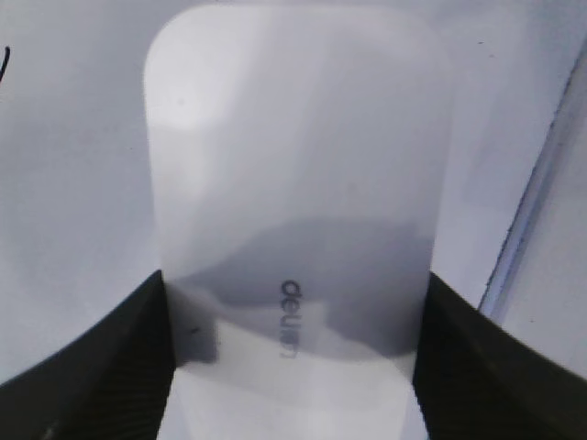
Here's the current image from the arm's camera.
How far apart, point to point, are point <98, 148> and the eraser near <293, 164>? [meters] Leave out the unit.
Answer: 0.204
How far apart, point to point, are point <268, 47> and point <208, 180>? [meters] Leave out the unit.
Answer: 0.028
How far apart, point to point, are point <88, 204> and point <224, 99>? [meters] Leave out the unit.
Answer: 0.205
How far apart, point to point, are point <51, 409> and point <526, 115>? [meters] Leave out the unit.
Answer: 0.300
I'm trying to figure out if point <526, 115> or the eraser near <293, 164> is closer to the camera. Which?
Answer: eraser near <293, 164>
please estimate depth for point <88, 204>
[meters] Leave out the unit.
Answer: 0.261
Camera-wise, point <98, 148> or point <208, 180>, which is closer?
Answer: point <208, 180>
